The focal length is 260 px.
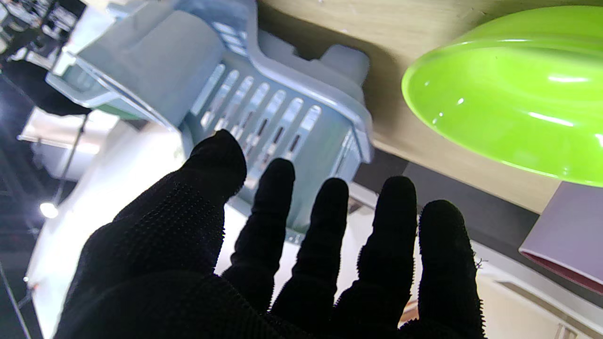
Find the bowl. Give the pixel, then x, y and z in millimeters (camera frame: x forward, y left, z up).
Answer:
(509, 89), at (181, -154, 60)

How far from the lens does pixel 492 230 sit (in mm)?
477

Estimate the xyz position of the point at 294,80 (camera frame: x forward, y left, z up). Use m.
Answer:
(0.239, -0.001, 0.087)

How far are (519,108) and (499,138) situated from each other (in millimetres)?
24

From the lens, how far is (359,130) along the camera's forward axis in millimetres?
265

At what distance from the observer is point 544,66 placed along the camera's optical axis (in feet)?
0.52

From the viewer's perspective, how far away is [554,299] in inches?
16.04

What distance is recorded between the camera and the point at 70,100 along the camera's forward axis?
47.2cm

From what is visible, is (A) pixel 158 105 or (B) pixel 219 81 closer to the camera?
(A) pixel 158 105

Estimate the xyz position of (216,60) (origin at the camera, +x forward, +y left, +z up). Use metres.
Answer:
(0.269, 0.080, 0.120)

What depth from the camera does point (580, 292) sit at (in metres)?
0.40

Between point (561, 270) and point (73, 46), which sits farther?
point (73, 46)

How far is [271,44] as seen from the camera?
0.883 feet

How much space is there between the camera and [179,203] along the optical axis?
68 millimetres

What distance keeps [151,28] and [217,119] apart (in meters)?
0.10

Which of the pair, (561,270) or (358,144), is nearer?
(561,270)

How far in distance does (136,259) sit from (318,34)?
0.896 ft

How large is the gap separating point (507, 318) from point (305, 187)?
45.6cm
